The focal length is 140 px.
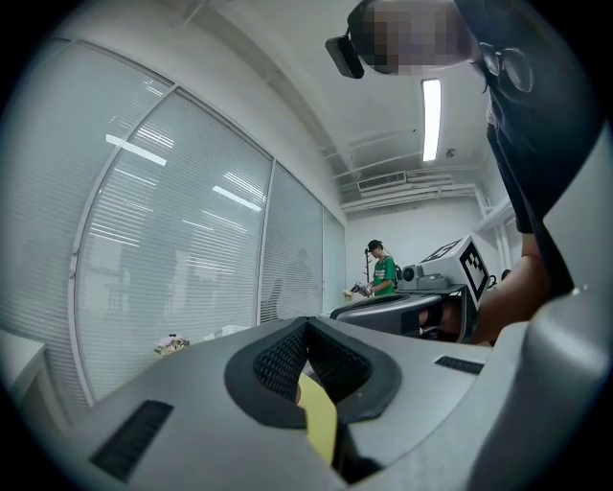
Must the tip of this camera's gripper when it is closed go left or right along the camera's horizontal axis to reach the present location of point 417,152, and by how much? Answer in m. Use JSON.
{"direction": "right", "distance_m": 1.623}

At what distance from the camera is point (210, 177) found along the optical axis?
0.79m

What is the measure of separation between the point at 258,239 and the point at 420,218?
298.5 cm

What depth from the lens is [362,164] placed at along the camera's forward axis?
8.062 ft

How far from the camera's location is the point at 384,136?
1797mm

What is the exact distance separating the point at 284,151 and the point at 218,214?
1.12m

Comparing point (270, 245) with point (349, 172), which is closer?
point (270, 245)

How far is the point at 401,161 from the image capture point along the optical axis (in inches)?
87.62

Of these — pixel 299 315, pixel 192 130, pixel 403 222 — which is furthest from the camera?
pixel 403 222

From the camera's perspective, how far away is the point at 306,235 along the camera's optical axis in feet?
5.45

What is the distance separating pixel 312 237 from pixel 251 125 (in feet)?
4.54

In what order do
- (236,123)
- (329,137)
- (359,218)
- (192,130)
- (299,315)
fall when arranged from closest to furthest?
1. (192,130)
2. (236,123)
3. (299,315)
4. (329,137)
5. (359,218)

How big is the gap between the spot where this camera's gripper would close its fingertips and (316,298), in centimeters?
170.7

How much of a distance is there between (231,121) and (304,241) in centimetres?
133.9

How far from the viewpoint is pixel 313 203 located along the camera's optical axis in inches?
74.52

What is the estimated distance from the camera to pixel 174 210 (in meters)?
0.61

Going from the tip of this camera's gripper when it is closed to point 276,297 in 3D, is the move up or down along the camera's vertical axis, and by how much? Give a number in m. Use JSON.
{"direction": "down", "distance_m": 0.373}

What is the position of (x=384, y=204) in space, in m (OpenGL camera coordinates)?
(1.507, 0.824, -2.540)

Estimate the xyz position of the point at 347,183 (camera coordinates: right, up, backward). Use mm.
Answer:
(885, 1390, -2940)

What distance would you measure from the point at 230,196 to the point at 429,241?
3.14 m

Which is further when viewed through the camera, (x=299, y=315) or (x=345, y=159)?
(x=345, y=159)

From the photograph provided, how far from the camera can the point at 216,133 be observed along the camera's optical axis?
808 mm

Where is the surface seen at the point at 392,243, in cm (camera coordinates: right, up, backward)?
(166.5, 8.2, -257.3)

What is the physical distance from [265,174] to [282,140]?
0.60 m

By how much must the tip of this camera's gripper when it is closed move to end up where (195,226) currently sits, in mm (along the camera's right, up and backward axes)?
(-648, 172, -604)

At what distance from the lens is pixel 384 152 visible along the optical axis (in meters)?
2.11
